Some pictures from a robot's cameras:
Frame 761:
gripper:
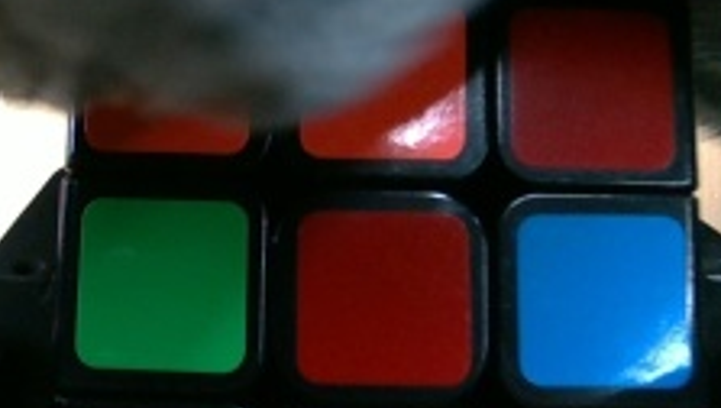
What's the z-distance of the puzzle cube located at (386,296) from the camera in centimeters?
7.2 centimeters
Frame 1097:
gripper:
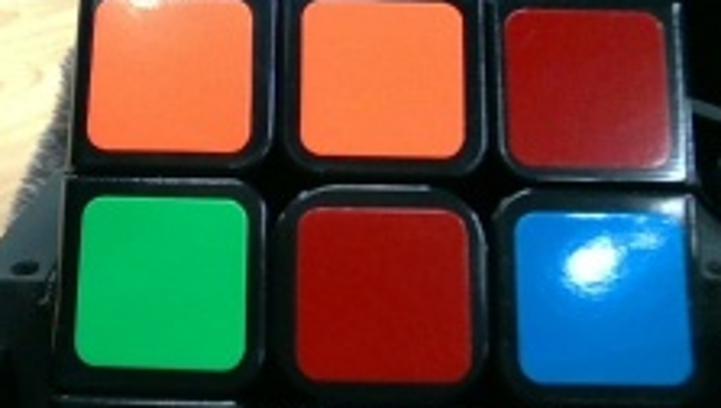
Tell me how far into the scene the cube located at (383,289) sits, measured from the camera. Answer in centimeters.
7.2 centimeters
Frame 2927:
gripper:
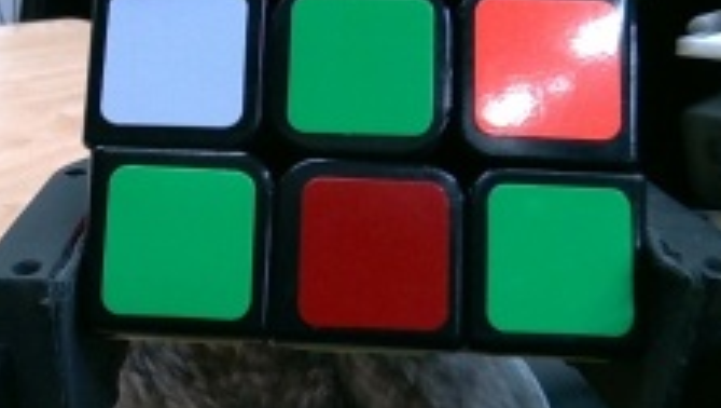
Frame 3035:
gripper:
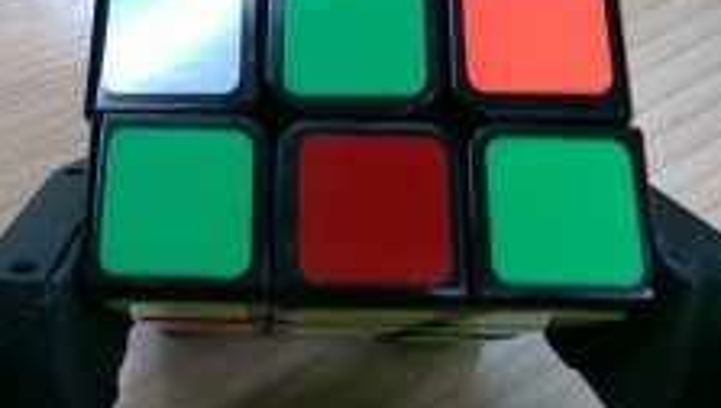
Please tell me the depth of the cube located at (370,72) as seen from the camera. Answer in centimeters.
6.4 centimeters
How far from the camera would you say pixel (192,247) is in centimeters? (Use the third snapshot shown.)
7.7 centimeters
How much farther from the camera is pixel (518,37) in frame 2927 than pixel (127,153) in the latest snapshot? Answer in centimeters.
2.1 centimeters
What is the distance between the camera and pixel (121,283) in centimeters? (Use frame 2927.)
7.7 centimeters
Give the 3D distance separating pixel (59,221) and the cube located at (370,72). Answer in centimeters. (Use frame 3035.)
3.8 centimeters
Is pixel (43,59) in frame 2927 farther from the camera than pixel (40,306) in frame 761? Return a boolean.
true
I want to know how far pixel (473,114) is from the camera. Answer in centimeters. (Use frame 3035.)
6.6 centimeters
